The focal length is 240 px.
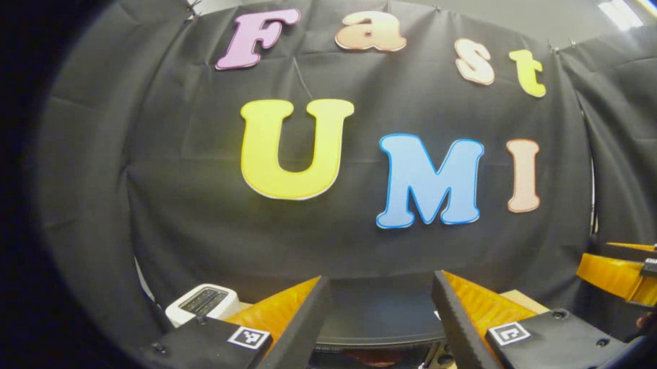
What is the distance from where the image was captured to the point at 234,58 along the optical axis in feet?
2.281

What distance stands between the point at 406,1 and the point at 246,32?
2.301 ft

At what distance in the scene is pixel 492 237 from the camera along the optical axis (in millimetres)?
635

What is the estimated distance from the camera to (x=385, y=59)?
653 millimetres

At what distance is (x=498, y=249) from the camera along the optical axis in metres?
0.631

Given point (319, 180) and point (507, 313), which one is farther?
point (319, 180)

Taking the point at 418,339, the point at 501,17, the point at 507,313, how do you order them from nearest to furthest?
the point at 507,313
the point at 418,339
the point at 501,17

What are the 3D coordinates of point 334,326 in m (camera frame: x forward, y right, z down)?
(0.378, -0.005, 0.319)

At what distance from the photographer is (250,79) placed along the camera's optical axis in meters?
0.685

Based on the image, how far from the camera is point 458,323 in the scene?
75mm

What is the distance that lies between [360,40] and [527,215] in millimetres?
968

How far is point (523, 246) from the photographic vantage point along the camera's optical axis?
62.1cm

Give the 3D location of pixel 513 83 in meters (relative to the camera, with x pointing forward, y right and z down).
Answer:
(0.621, 0.722, -0.471)

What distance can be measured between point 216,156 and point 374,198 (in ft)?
1.695

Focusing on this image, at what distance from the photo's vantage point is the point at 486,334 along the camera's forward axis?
0.057m

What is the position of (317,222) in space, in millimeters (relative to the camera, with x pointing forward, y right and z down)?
(665, -35, 124)

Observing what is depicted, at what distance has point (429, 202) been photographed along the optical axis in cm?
65.1

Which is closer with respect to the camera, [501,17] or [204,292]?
[204,292]

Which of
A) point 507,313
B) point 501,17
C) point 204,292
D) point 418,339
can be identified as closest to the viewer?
point 507,313

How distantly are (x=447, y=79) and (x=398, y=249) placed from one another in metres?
0.670

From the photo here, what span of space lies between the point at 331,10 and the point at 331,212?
87.2 centimetres

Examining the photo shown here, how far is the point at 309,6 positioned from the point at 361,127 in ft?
2.171
